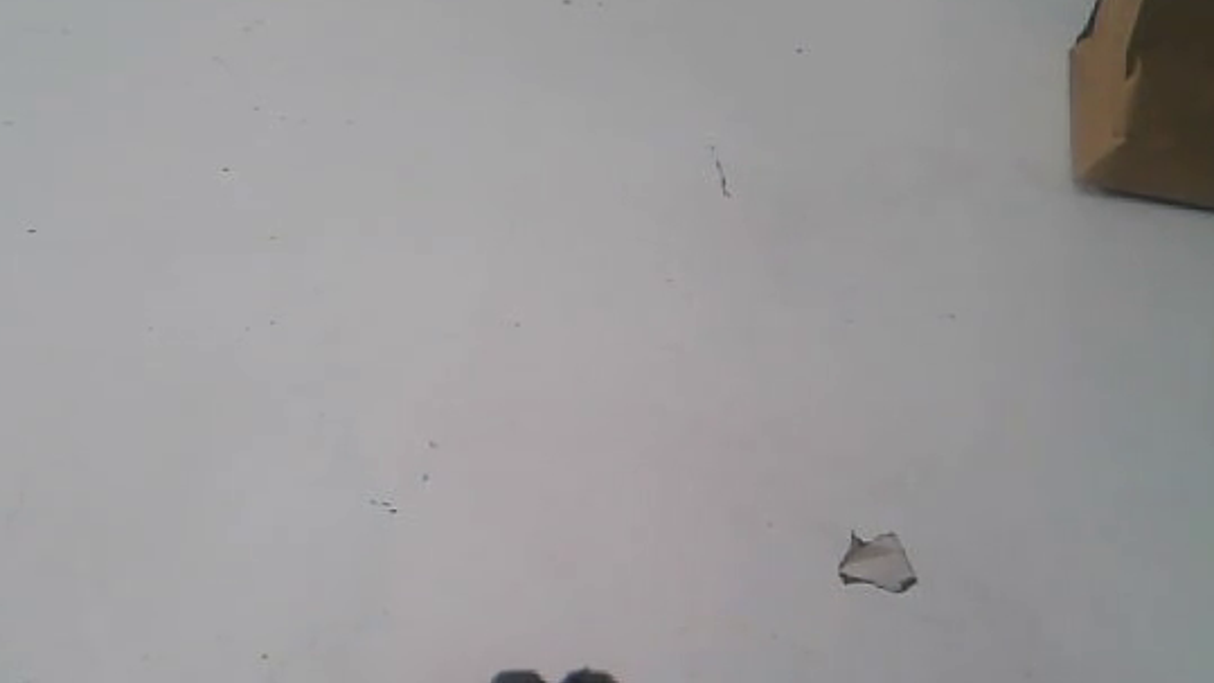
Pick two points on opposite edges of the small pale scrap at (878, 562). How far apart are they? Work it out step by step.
True span ~ 1.9 cm
Edge pixels: (841, 562), (908, 562)
Span in pixels = 908 - 841 = 67 px
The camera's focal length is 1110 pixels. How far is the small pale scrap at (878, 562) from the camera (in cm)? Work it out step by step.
Depth = focal length * true span / span in pixels = 1110 * 1.9 / 67 = 31.5 cm
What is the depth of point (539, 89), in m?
0.536
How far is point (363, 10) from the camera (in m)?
0.606
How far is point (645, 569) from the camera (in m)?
0.310
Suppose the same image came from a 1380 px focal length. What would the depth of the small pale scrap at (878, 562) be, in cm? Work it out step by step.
Depth = focal length * true span / span in pixels = 1380 * 1.9 / 67 = 39.1 cm
